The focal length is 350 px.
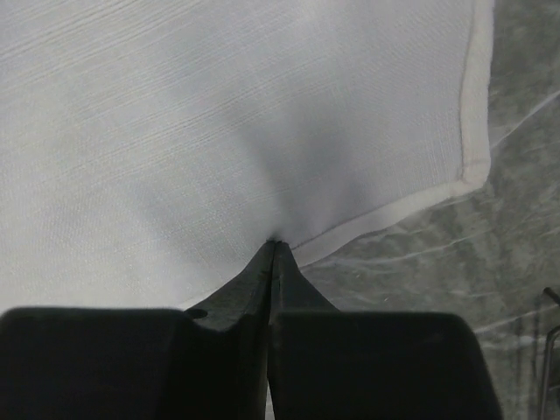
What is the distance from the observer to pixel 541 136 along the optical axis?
0.452 ft

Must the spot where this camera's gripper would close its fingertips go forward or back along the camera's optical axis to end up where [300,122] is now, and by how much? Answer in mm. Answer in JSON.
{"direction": "back", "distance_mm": 26}

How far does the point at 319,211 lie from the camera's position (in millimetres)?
145

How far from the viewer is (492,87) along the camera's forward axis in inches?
4.88

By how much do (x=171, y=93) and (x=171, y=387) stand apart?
0.099 m

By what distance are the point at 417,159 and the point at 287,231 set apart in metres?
0.061

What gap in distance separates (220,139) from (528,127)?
120 millimetres

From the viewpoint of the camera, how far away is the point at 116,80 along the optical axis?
0.352 feet

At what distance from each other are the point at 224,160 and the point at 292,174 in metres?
0.027

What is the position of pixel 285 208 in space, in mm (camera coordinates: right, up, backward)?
(0, 0, -142)

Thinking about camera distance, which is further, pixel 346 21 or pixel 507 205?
pixel 507 205

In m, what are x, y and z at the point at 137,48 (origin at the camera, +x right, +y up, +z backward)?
(-0.045, 0.048, -0.103)

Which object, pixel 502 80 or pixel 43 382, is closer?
pixel 43 382

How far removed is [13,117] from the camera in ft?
0.358

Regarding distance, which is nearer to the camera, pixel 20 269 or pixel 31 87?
pixel 31 87

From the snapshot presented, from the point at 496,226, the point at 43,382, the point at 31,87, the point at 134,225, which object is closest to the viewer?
the point at 43,382

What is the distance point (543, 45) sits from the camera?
0.118 meters

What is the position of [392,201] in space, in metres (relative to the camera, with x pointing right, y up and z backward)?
(0.045, 0.003, -0.147)

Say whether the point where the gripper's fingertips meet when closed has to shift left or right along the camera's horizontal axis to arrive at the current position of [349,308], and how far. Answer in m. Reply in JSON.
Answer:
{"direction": "right", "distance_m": 0.038}

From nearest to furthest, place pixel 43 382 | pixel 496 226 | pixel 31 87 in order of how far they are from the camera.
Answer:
1. pixel 43 382
2. pixel 31 87
3. pixel 496 226

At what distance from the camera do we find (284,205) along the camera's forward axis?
0.464 ft

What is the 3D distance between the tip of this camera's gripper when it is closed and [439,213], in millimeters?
75

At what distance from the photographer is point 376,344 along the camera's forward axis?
1.24 inches

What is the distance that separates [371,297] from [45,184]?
15.1 cm

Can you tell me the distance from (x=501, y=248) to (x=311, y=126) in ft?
0.389

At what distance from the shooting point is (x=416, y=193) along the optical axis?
0.146m

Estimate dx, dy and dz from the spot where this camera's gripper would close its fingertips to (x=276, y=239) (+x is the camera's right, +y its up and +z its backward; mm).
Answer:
(1, 5, -1)
